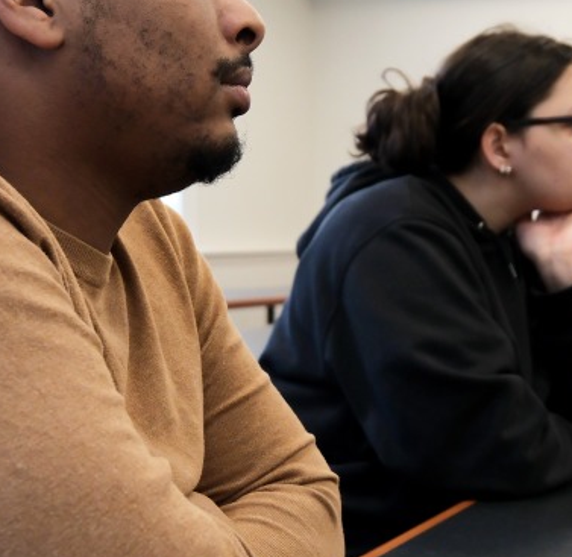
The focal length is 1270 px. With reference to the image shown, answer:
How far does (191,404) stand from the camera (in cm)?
113

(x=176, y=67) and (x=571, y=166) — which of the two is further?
(x=571, y=166)

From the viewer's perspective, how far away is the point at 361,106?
27.1ft

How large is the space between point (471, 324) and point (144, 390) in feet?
2.72

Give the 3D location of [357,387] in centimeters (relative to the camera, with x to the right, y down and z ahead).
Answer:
(10, 16, 184)

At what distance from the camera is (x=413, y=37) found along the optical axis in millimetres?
8184

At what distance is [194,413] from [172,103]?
29 cm

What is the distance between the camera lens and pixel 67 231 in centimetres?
103

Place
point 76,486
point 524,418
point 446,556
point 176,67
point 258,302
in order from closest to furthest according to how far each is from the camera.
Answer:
point 76,486 → point 176,67 → point 446,556 → point 524,418 → point 258,302

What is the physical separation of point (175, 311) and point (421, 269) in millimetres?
718

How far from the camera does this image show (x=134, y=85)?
0.97 metres

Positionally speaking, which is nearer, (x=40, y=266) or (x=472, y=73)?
(x=40, y=266)

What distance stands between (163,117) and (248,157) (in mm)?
6507

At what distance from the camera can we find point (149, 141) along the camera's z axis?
3.28ft

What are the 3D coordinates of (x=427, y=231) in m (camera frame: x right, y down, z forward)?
(0.21, -0.07, 1.89)

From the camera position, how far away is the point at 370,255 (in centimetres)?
184

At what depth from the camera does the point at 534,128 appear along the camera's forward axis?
2.15 metres

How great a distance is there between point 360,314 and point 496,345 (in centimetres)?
20

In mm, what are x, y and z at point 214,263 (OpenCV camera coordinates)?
(-410, -87, 7303)

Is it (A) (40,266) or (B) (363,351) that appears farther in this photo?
(B) (363,351)

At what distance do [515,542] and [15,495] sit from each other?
2.83 feet

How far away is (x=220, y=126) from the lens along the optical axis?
102 centimetres

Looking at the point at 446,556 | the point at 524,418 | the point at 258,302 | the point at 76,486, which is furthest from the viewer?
the point at 258,302
